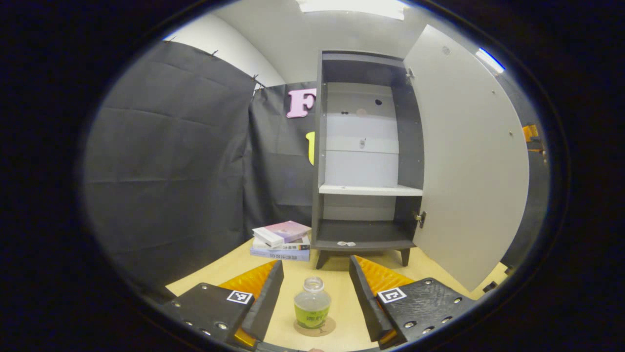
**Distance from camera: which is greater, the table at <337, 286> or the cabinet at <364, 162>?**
the cabinet

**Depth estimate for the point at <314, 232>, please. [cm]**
47.0 cm

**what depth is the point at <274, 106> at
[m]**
1.220 m

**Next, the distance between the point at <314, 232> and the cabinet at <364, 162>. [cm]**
45.6 cm

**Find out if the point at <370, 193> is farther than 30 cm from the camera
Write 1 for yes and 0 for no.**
1

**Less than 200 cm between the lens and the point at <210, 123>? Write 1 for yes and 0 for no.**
1

